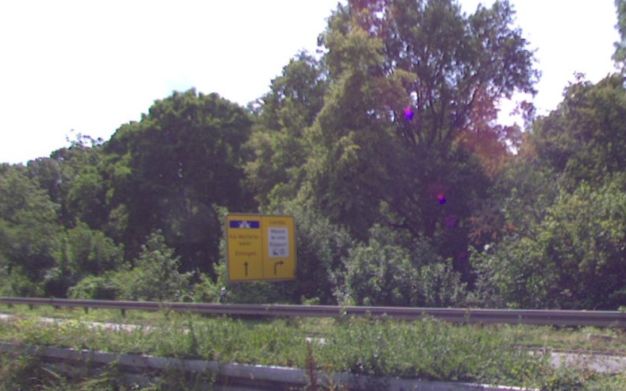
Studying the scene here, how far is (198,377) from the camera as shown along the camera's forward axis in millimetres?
6587

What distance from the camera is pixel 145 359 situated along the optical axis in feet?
24.2

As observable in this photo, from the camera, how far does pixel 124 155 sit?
279 feet

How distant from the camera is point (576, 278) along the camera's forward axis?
21.1m

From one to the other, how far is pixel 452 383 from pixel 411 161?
32347 millimetres

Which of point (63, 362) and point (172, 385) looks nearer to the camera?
point (172, 385)

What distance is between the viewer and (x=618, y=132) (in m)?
41.5

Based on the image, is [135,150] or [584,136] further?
[135,150]

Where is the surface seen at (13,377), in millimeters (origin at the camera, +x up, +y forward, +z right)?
(-2026, 9591, -3303)

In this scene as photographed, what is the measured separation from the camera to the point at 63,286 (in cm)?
5275

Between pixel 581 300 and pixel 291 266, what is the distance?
11.6 metres

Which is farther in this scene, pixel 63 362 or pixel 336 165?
pixel 336 165

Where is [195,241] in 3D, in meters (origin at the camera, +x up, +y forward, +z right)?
(-3.72, 66.21, -9.08)

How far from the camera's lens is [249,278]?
28.0 meters

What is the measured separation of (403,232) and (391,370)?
133ft

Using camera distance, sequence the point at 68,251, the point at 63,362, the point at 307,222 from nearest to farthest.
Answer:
the point at 63,362 < the point at 307,222 < the point at 68,251

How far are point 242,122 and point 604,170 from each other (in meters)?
34.2

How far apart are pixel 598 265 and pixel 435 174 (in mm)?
17794

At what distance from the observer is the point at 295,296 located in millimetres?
28661

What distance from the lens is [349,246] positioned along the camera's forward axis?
28.8 m

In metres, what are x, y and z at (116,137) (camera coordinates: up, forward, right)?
(5.38, 86.16, -19.17)

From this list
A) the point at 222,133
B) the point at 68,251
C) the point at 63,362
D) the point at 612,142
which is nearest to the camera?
the point at 63,362

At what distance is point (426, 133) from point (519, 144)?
23426 mm
